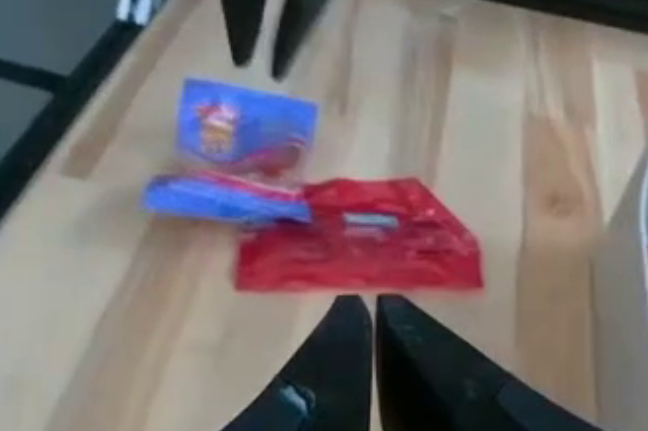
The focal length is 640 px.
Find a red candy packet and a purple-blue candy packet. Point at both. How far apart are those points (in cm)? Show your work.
Red candy packet: at (387, 241), depth: about 29.1 cm
Purple-blue candy packet: at (245, 126), depth: about 31.9 cm
Gap across the image: about 8.8 cm
Depth gap = 31.9 - 29.1 = 2.8 cm
Distance = sqrt(gap across the image^2 + depth gap^2) = sqrt(8.8^2 + 2.8^2) = 9.2 cm
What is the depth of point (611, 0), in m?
0.431
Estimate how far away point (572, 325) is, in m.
0.279
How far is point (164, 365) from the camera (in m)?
0.249
